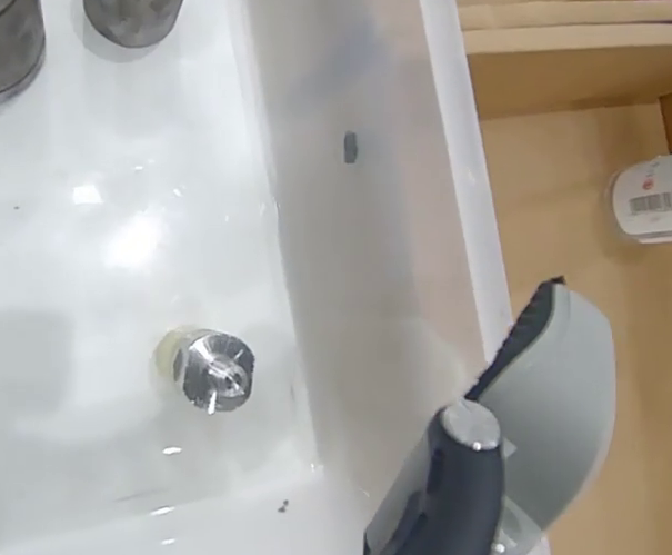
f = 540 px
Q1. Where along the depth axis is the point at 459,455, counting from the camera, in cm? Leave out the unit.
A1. 9

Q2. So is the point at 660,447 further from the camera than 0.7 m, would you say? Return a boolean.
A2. false

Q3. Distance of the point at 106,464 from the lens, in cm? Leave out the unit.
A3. 19

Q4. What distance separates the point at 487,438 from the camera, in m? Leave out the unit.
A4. 0.09

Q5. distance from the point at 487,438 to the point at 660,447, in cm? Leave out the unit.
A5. 27

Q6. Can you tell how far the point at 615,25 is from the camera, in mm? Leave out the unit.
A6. 207

